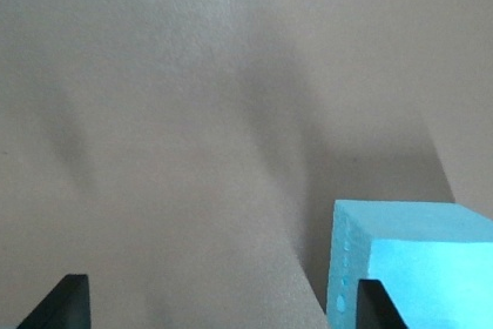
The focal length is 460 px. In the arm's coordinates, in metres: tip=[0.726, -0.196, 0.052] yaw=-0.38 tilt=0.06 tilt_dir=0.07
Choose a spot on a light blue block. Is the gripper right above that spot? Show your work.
Light blue block: pixel (456, 270)
Spot straight below the gripper: (225, 251)
Error right in the image ≈ 0.082 m
Error up in the image ≈ 0.011 m (as if seen from straight overhead; perspective puts the point's pixel below the landing spot)
Image right, in the arm's axes = (cos(yaw), sin(yaw)) = (cos(-0.38), sin(-0.38)) = (0.929, -0.371)
Image up, in the arm's axes = (-sin(yaw), cos(yaw)) = (0.371, 0.929)
Move = error right * image right + error up * image up = 0.082 * (0.929, -0.371) + 0.011 * (0.371, 0.929) = (0.080, -0.020) m
Target = tip + move = (0.726, -0.196) + (0.080, -0.020) = (0.806, -0.216) m
Length of the move = sqrt(0.080^2 + (-0.020)^2) = 0.082 m
Lined up (within 0.02 m)? 0.082 >= 0.02, so no
